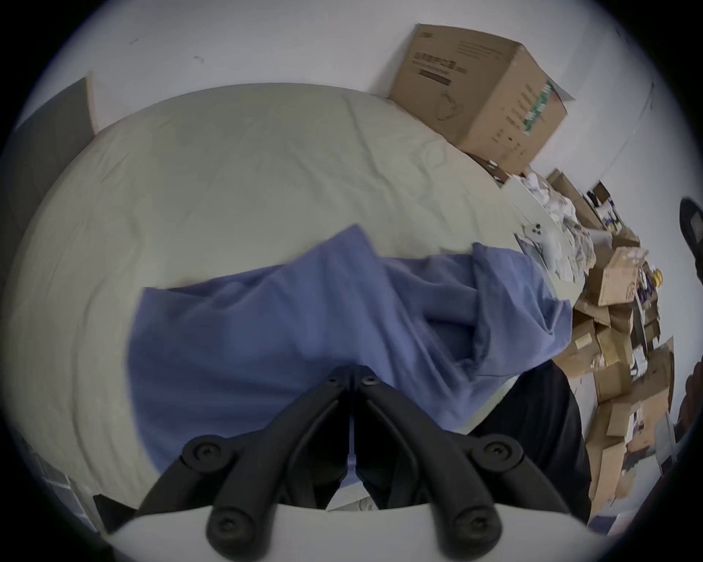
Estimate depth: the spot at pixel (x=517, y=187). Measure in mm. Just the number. 433
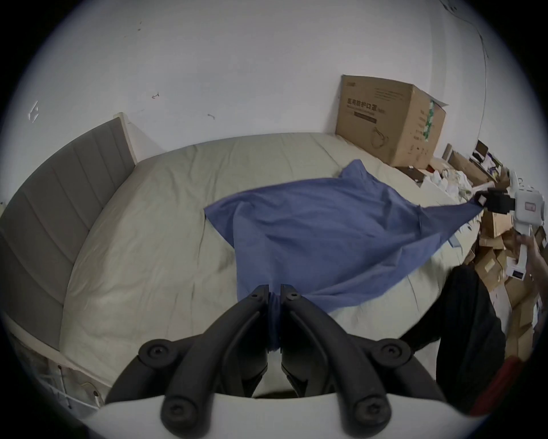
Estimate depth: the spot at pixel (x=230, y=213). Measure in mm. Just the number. 394
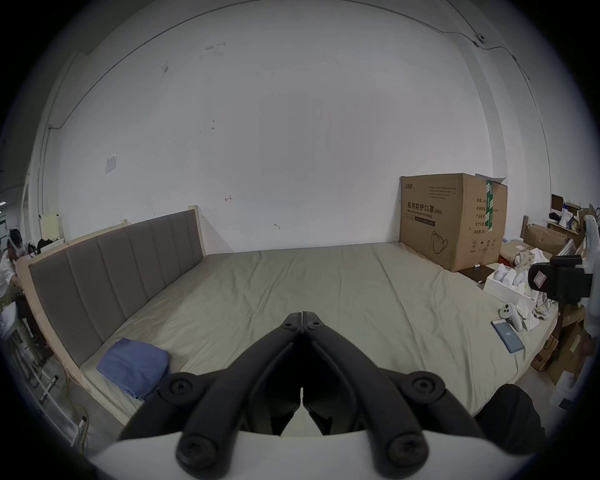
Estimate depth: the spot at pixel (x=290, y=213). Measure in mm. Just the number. 1205
